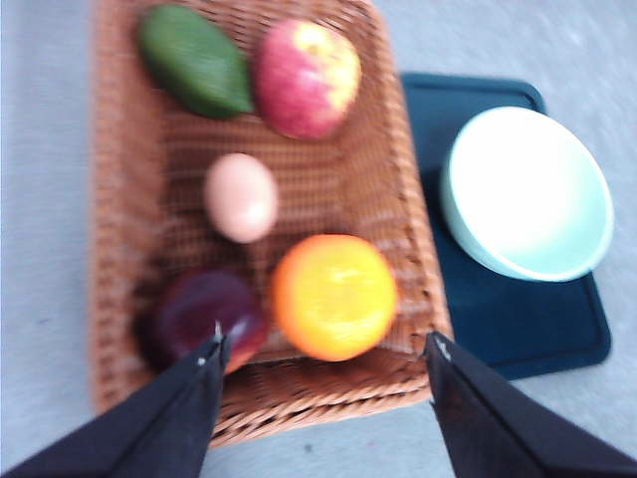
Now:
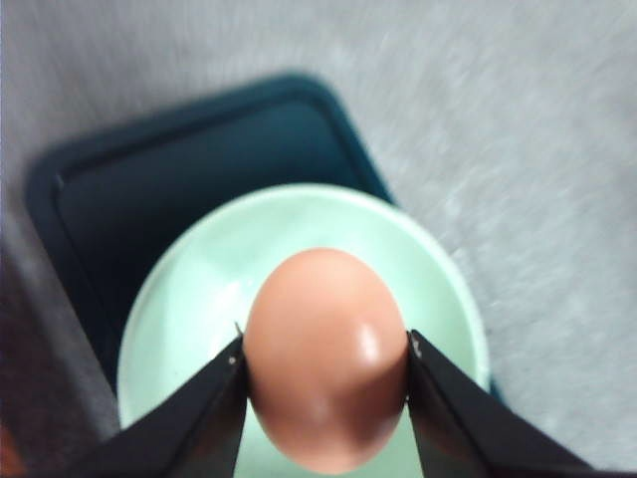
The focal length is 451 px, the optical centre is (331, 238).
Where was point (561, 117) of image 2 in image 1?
out of view
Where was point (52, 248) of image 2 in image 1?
hidden
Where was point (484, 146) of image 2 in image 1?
[615, 163]
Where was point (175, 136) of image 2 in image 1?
[457, 92]
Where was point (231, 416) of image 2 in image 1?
on the gripper
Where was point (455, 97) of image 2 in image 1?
[604, 131]
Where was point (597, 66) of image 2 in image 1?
out of view
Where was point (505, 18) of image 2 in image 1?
out of view
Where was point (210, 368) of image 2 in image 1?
on the gripper
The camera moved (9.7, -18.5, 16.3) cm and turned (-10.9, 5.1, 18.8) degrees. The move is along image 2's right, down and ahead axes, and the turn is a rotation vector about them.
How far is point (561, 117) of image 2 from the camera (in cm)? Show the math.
Same point in image 1: out of view, so can't triangulate
Estimated depth ≈ 31.1 cm
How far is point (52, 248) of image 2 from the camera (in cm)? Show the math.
Same point in image 1: hidden, so can't triangulate
Estimated depth ≈ 20.0 cm
